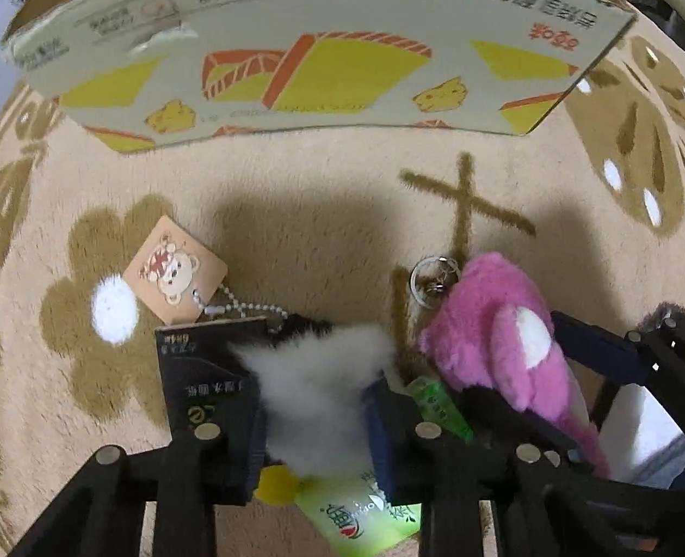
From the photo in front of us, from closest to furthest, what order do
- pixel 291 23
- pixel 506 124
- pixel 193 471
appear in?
pixel 193 471
pixel 291 23
pixel 506 124

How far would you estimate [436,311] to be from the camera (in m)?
0.150

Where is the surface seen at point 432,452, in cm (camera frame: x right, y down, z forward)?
(2.2, 4.1, 7.0)

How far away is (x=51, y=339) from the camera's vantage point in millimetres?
136

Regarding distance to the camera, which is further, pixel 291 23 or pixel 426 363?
pixel 426 363

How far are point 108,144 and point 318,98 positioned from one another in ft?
0.385

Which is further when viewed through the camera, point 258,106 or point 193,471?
point 258,106

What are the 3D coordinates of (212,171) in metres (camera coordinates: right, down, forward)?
(-0.066, -0.055, 0.157)

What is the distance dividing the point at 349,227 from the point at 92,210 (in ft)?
0.482

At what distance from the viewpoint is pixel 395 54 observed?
0.349ft

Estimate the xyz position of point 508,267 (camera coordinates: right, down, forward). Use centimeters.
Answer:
(6.2, -0.4, 11.5)

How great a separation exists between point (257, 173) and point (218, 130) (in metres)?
0.032

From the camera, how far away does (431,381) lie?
122 mm

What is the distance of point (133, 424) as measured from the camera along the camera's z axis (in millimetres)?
133

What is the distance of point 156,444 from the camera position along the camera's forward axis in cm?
13.2

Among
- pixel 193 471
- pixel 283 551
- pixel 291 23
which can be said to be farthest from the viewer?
pixel 283 551

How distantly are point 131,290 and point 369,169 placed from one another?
134mm

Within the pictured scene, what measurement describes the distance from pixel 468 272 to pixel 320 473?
0.091 metres

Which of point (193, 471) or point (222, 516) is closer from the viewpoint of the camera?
point (193, 471)

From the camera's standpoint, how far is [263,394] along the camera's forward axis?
0.319 feet

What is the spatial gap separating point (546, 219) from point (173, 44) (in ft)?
0.630

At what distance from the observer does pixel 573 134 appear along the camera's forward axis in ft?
0.548

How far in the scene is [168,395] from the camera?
4.55 inches
